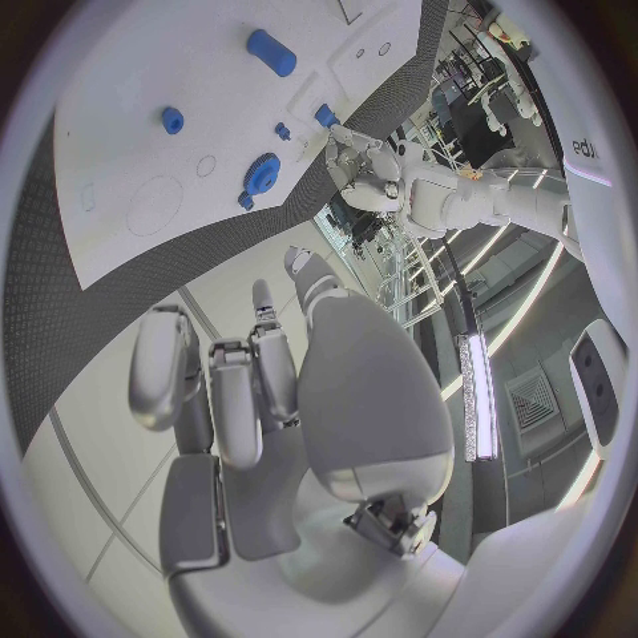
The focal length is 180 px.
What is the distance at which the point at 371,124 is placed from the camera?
0.34 m

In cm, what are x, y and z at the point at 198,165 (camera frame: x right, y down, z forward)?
(-11.6, -12.6, 13.6)

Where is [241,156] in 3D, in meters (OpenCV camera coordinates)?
(-0.087, -0.160, 0.176)

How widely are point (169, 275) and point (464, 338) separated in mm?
878

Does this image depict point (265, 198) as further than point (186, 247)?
Yes

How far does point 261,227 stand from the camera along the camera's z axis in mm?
433

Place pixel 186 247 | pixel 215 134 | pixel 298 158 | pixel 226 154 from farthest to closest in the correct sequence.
pixel 298 158 → pixel 186 247 → pixel 226 154 → pixel 215 134

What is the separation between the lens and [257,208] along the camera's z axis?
0.32 metres

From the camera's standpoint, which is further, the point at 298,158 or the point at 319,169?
the point at 319,169

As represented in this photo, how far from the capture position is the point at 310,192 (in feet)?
1.60

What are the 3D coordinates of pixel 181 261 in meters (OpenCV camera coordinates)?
(-0.215, -0.077, 0.244)

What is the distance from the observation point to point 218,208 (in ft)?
0.73

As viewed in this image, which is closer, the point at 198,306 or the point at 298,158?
the point at 298,158

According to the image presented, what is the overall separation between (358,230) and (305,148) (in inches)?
79.46

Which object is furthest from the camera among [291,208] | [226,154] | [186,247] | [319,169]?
[291,208]

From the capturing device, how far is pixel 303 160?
0.30m

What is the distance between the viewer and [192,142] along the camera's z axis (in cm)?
11.0

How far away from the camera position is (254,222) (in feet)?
1.23

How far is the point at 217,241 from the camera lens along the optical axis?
30.1cm

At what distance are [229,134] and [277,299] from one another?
3.846ft

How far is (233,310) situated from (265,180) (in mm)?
970

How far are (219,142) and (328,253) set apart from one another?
4.732ft

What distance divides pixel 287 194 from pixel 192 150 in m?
0.29
